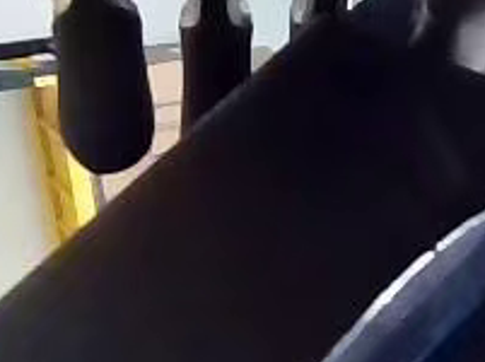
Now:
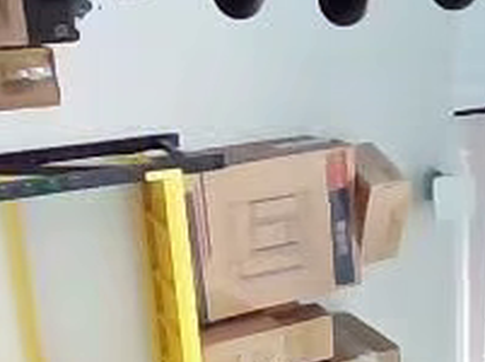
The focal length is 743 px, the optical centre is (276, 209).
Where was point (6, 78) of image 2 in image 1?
out of view
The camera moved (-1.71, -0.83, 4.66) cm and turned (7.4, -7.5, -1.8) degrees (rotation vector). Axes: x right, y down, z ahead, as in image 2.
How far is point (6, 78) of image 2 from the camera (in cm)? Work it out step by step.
Match in image 1: out of view, so can't triangulate
Estimated depth ≈ 153.4 cm
